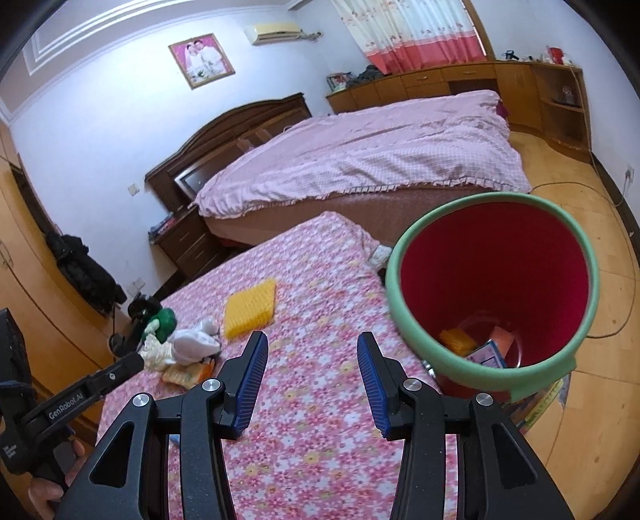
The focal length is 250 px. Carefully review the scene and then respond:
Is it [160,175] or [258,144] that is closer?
[160,175]

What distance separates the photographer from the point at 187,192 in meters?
1.776

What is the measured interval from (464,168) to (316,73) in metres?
3.305

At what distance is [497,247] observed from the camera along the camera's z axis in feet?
0.928

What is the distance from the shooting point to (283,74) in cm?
228.5

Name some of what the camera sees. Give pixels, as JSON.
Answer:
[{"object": "bin", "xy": [404, 296]}]

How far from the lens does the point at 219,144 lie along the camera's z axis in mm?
1986

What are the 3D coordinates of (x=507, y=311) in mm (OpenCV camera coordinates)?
(327, 65, 324)

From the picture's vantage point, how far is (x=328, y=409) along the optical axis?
189 millimetres

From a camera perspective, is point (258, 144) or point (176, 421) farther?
point (258, 144)

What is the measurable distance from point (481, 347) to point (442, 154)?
1.698 feet

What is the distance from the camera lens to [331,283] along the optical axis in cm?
30.6

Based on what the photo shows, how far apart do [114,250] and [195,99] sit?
1560 millimetres

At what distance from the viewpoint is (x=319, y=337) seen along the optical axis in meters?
0.253

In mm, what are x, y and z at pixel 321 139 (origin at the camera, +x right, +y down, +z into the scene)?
(48, -909, 1507)

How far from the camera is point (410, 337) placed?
19.6cm

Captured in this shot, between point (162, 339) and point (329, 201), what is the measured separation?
0.677m
